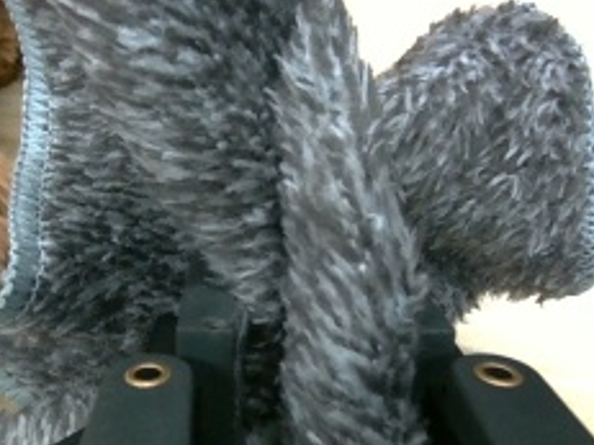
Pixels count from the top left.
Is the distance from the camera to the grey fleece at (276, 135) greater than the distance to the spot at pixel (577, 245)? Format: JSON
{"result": false}

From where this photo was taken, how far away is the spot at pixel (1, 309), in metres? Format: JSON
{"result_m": 0.083}

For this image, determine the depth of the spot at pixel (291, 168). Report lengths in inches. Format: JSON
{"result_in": 3.0}

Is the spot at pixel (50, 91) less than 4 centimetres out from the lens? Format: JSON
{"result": false}

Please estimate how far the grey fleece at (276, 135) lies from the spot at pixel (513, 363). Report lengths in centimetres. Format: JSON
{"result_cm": 4.4}

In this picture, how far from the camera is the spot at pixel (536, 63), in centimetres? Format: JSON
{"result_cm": 9.6}

